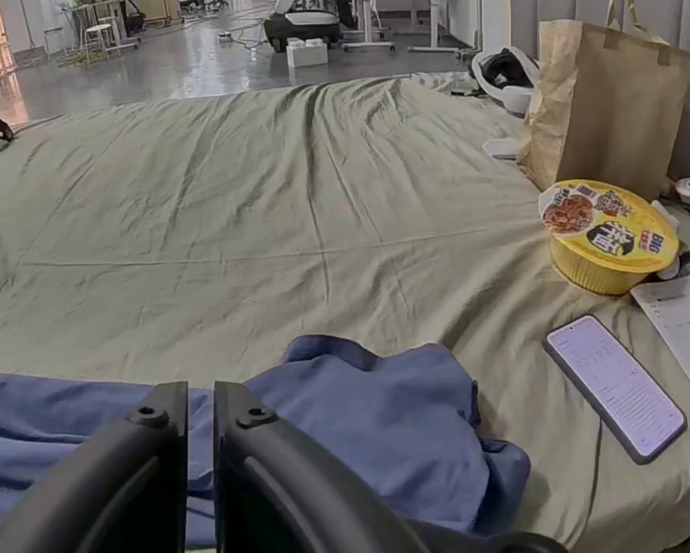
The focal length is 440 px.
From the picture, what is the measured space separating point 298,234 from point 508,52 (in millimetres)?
782

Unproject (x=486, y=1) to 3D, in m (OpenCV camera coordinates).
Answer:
(1.248, -2.010, 2.988)

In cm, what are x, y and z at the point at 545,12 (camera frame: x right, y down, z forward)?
(54.0, -59.1, 92.1)

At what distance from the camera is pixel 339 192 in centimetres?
65.3

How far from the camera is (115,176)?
2.302ft

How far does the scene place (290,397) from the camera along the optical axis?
0.34m

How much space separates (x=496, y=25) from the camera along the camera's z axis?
292.8cm

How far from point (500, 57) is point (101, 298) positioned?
102.1 centimetres

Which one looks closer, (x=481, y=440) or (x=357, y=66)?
(x=481, y=440)

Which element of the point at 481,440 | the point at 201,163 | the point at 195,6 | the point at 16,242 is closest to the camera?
the point at 481,440

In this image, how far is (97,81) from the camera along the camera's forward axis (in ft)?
11.84

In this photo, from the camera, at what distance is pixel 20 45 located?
4.99 metres

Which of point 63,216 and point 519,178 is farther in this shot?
point 519,178

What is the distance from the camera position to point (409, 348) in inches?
16.64

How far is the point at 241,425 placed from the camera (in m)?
0.09

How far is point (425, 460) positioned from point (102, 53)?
6.09 m

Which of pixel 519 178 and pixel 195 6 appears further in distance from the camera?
pixel 195 6

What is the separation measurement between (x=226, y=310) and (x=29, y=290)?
258 mm

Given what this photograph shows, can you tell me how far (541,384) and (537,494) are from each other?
10.8 centimetres

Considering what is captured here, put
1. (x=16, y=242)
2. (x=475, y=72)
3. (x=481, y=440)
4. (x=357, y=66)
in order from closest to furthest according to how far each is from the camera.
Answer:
(x=481, y=440) → (x=16, y=242) → (x=475, y=72) → (x=357, y=66)

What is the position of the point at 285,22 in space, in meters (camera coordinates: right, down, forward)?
(-0.423, -2.282, 3.586)

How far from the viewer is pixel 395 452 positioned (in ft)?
1.00

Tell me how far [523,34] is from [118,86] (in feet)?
11.85
